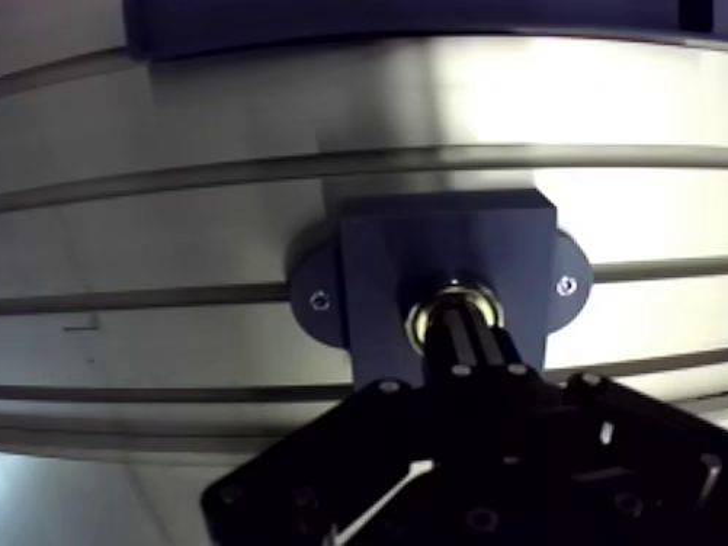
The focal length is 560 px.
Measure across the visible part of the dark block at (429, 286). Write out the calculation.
Actual size: about 11.9 cm
Endpoints: (289, 297), (592, 274)
Size in pixels = sqrt((592 - 289)^2 + (297 - 274)^2) = 304 px
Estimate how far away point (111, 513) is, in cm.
26.6
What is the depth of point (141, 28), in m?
0.156
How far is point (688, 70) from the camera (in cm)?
18.2
